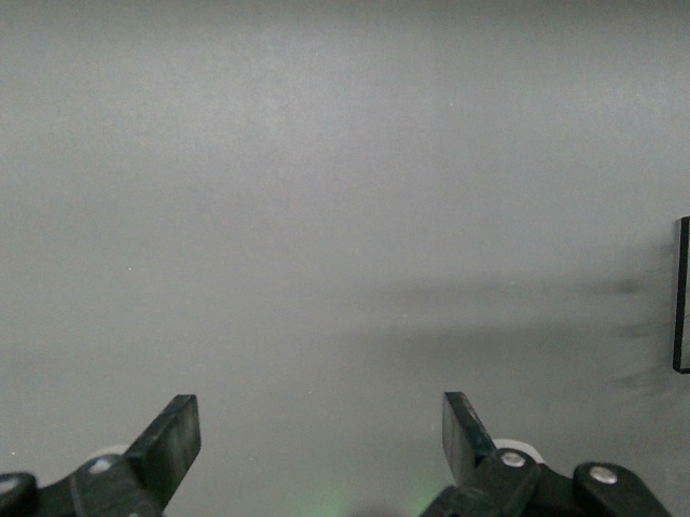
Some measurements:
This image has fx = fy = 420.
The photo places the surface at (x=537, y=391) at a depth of 615 mm.
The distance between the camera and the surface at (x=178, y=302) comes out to 606 mm.
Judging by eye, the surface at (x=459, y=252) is 579 mm from the camera.
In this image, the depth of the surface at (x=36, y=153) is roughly 570 mm.
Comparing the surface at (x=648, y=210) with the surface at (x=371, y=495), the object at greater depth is the surface at (x=371, y=495).
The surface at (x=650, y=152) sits 545 mm from the camera.
